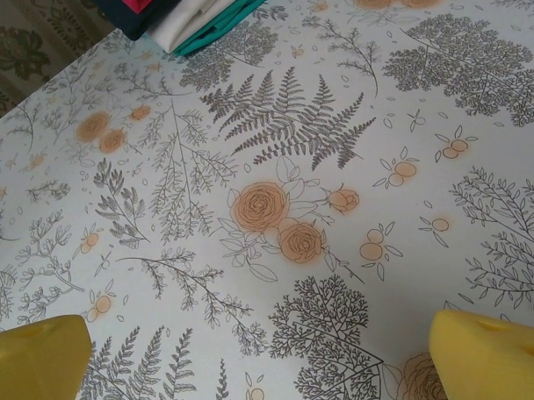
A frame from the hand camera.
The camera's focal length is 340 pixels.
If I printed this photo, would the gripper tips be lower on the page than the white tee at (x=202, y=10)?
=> Yes.
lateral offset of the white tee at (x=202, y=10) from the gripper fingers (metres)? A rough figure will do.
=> The left/right gap between the gripper fingers and the white tee at (x=202, y=10) measures 0.05m left.
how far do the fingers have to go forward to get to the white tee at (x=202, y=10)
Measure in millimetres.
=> The white tee at (x=202, y=10) lies ahead of the gripper tips, along the gripper axis, by 312mm.
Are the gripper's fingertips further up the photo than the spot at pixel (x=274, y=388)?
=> Yes.
